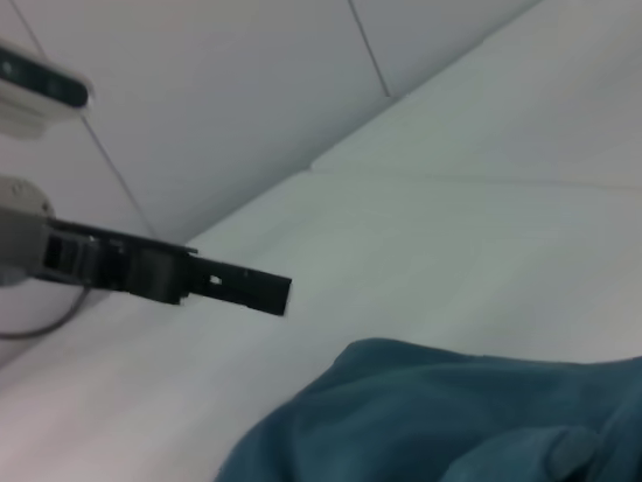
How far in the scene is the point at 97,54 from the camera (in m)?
0.873

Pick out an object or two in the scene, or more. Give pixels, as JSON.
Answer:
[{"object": "shirt", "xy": [452, 438]}]

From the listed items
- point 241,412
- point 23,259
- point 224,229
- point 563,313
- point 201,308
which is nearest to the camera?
point 23,259

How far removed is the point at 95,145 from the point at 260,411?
52.2 cm

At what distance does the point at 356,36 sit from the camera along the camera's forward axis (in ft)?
3.348

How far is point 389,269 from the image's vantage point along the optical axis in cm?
58.6

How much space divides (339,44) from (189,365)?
578 millimetres

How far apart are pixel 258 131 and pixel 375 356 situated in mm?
583

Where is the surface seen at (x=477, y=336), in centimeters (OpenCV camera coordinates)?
(10.0, 6.1, 44.9)

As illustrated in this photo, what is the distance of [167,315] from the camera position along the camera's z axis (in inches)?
28.55

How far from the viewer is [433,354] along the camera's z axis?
42.9cm

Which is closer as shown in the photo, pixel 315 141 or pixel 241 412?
pixel 241 412

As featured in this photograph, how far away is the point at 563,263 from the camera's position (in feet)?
1.564

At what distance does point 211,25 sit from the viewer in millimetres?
926

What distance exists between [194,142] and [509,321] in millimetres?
599

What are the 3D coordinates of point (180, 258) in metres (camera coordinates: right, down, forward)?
(-0.069, 0.009, 0.353)

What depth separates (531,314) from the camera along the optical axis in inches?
17.46

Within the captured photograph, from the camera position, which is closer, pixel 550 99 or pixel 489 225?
pixel 489 225
